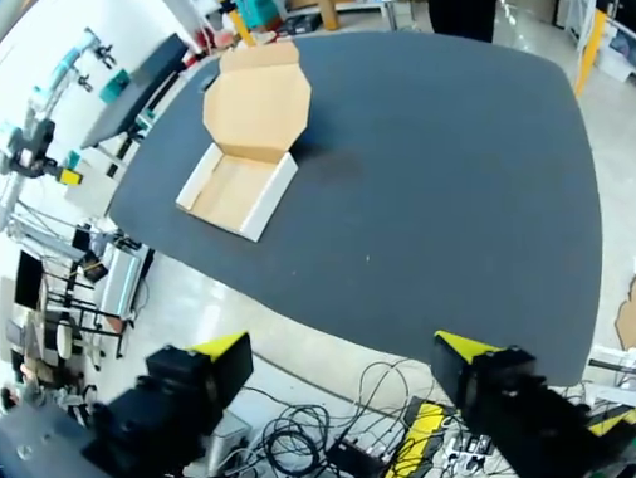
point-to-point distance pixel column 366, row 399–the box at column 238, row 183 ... 894 mm
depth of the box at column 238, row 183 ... 460 mm
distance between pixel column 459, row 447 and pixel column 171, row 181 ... 1290 mm
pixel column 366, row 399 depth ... 874 mm
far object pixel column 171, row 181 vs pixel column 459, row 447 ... pixel column 459, row 447
